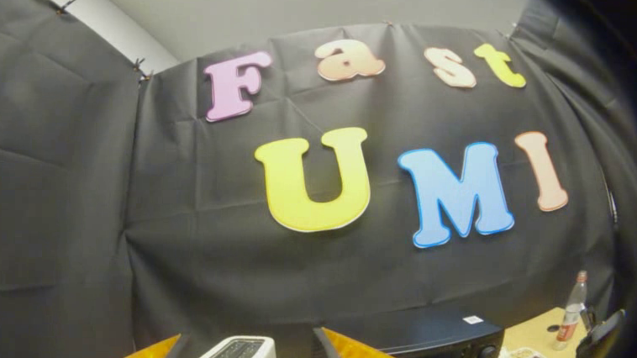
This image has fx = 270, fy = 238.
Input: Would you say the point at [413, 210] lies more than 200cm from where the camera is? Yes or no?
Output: no
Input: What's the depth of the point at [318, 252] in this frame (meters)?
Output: Its depth is about 0.725m.
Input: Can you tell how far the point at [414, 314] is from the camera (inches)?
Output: Looks like 24.5in.
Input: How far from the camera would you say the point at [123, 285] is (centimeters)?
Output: 63.7cm, roughly.
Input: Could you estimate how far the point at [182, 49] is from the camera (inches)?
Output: Depth: 100.2in.
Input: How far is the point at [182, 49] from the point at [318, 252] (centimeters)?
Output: They're about 309.4cm apart.
